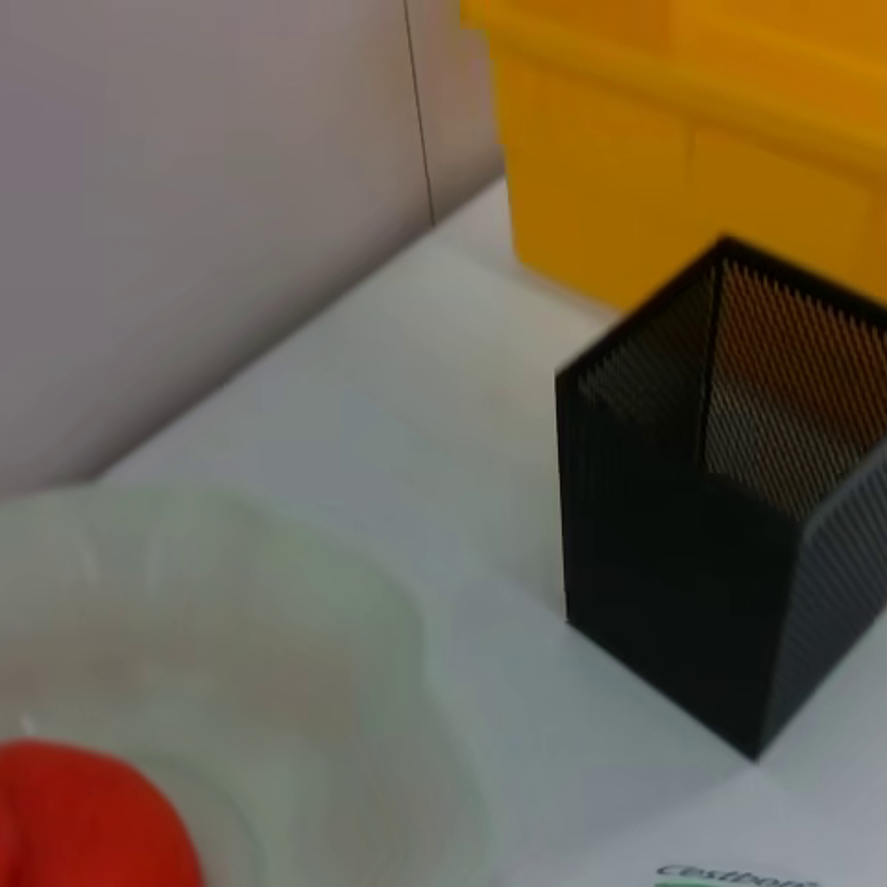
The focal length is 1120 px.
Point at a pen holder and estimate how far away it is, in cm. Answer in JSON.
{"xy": [747, 501], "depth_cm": 25.0}
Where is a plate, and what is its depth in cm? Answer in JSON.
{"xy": [202, 610], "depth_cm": 34.0}
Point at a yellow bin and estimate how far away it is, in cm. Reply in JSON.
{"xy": [756, 167], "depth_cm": 34.5}
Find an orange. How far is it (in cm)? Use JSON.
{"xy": [36, 821], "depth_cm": 27.0}
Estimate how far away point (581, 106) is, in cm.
37.9
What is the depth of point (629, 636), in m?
0.330
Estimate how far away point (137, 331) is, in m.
0.419
